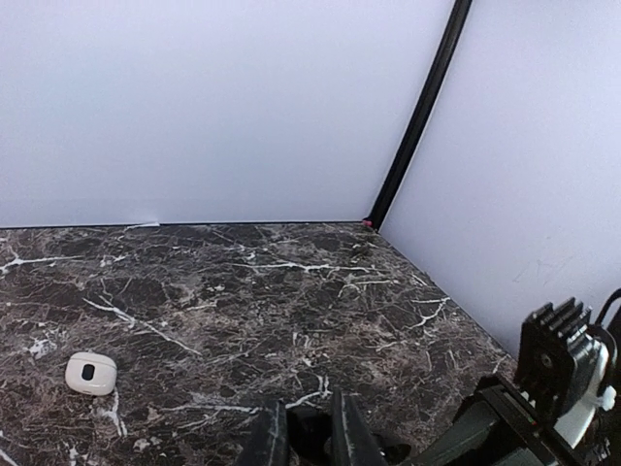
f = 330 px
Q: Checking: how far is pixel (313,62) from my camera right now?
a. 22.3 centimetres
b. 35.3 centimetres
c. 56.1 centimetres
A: c
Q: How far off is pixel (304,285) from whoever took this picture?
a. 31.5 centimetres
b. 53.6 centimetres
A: b
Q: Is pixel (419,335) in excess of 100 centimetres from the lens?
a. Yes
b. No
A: b
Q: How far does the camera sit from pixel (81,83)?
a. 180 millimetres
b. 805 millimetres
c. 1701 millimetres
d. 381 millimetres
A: d
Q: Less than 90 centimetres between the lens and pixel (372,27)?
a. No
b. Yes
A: b
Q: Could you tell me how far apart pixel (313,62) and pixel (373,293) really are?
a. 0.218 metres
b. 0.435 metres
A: b
